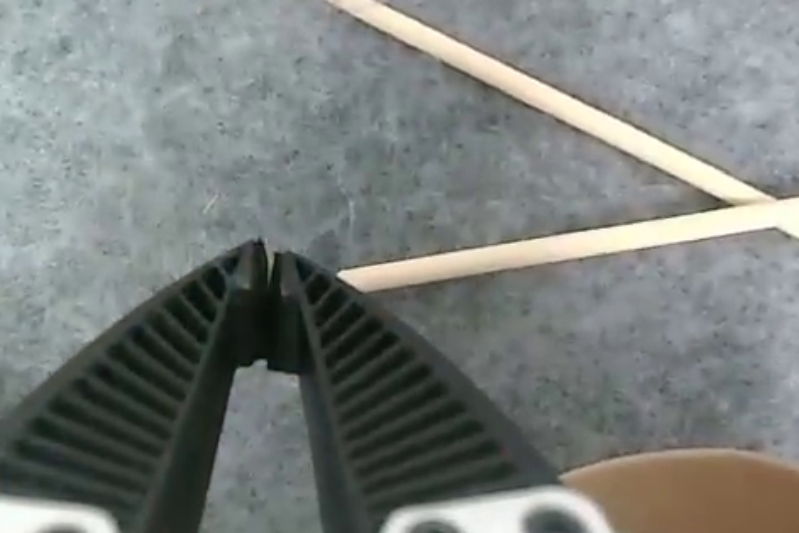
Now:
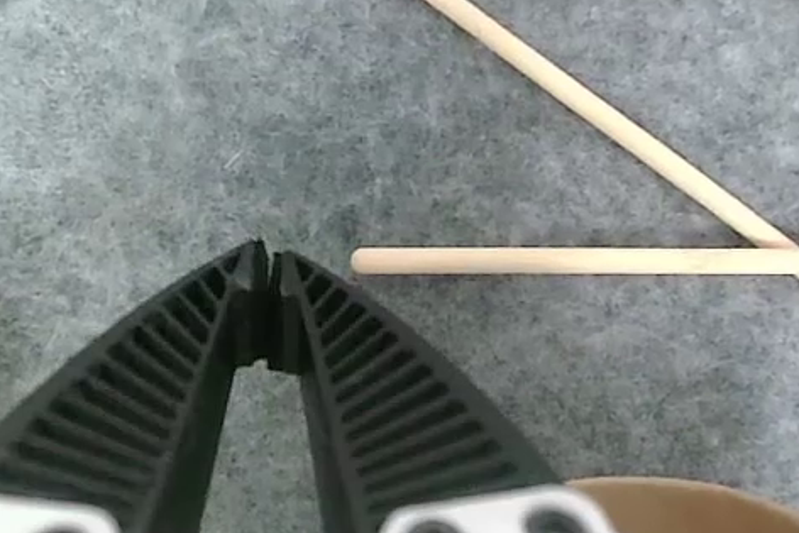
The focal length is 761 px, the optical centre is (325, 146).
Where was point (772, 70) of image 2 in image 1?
[721, 30]
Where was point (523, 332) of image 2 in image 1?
[516, 326]
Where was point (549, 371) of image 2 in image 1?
[547, 361]
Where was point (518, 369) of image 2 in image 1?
[516, 364]
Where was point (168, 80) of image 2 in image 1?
[139, 141]
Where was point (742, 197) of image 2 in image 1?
[710, 159]
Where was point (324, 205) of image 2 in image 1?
[303, 235]
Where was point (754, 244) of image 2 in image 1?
[730, 203]
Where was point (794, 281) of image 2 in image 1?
[778, 234]
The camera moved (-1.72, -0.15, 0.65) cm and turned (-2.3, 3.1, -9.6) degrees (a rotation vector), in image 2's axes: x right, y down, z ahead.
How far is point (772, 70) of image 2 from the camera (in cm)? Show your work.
Same point in image 1: (721, 30)
Lens distortion: small
Without the rotation = (721, 30) rotated by (2.3, -3.1, 9.6) degrees = (688, 65)
Disparity in x = 688 - 772 = -84 px
Pixels from centre = 688 - 325 = 363 px
Depth = (focal length × move right - pixels from centre × move ahead) / disparity = (761 × (-1.72) - 363 × 0.65) / (-84) = (-1308.92 - 235.95) / (-84) = -1544.87 / (-84) = 18.4 cm
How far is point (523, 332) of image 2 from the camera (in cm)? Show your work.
Same point in image 1: (516, 326)
Lens distortion: small
Without the rotation = (516, 326) rotated by (2.3, -3.1, 9.6) degrees = (442, 318)
Disparity in x = 442 - 523 = -81 px
Pixels from centre = 442 - 325 = 117 px
Depth = (focal length × move right - pixels from centre × move ahead) / disparity = (761 × (-1.72) - 117 × 0.65) / (-81) = (-1308.92 - 76.05) / (-81) = -1384.97 / (-81) = 17.1 cm
